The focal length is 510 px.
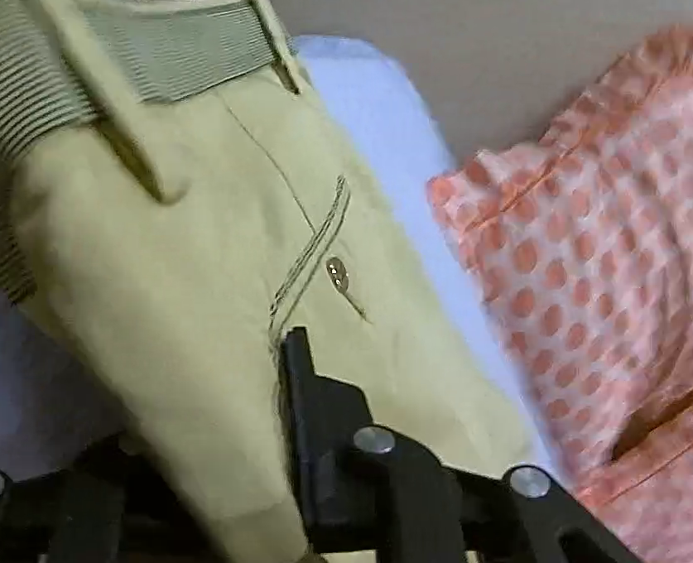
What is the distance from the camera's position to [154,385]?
73mm

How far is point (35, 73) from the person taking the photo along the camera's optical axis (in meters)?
0.068

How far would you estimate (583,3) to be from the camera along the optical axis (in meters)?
0.543

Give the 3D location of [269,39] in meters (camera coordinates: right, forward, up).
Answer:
(-0.032, 0.205, 0.107)

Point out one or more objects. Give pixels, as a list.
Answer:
- pants (177, 242)

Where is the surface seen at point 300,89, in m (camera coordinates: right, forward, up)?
(-0.020, 0.220, 0.088)

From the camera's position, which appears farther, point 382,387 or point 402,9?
point 402,9

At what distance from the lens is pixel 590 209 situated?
0.490 meters

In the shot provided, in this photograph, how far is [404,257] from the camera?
26.1 centimetres

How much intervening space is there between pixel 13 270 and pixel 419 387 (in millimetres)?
158

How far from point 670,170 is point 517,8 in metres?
0.280

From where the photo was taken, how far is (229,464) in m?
0.075

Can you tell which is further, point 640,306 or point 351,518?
point 640,306

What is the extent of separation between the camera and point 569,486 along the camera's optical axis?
591mm

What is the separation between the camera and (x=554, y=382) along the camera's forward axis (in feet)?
1.700

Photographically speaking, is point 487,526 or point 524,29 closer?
point 487,526

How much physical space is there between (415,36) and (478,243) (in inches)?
12.23

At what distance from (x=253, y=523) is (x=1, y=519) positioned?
0.039 m
